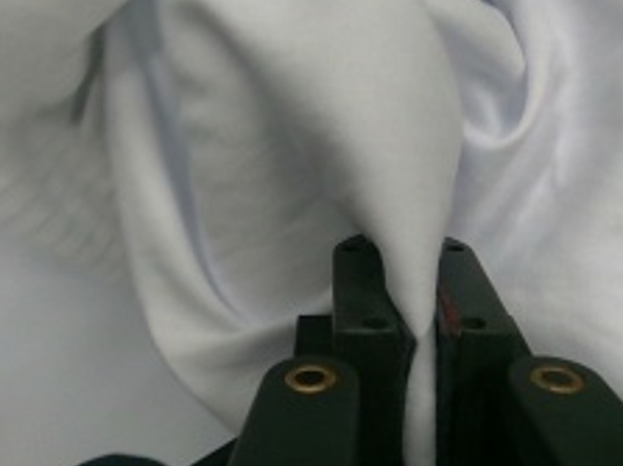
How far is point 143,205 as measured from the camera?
0.125 meters

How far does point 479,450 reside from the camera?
0.077m

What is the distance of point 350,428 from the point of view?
6.1 centimetres

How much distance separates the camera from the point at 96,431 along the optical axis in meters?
0.172

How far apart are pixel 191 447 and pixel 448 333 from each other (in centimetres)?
11.5

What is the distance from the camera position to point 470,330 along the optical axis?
76 millimetres

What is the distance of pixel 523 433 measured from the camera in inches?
2.45

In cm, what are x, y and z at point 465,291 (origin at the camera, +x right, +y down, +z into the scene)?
(2.2, 0.8, 8.6)

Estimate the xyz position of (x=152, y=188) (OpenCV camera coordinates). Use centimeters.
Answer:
(-3.2, -0.9, 12.6)

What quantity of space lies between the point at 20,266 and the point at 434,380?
0.154 meters

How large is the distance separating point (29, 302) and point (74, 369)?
0.026 meters

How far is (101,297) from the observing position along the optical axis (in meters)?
0.188

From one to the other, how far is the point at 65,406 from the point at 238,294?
8.0 centimetres

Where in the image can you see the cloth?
(585,171)

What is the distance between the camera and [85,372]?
0.178 metres
